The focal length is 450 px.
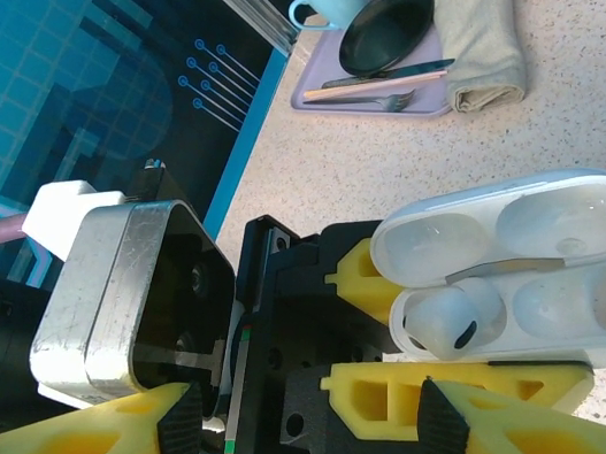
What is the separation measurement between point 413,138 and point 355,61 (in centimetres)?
17.7

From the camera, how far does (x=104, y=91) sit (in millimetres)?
681

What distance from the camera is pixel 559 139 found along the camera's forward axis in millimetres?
425

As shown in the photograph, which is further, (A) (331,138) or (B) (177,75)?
(B) (177,75)

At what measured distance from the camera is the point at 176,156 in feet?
2.522

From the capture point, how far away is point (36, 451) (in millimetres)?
63

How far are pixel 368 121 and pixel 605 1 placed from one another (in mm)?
279

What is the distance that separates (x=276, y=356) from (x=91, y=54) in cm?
67.5

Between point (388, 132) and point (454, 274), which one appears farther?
point (388, 132)

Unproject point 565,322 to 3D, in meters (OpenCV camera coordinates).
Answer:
(0.059, 0.022, 0.101)

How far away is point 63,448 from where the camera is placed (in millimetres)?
69

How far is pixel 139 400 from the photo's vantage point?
0.079 metres

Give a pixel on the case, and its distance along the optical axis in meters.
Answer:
[529, 290], 0.106 meters

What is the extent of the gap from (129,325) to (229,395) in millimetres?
62

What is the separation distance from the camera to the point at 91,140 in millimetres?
674

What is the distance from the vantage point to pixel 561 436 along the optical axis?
2.63 inches

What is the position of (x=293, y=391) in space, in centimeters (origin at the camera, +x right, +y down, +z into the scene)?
(-0.3, 4.7, 12.7)

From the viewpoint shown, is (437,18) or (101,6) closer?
(437,18)
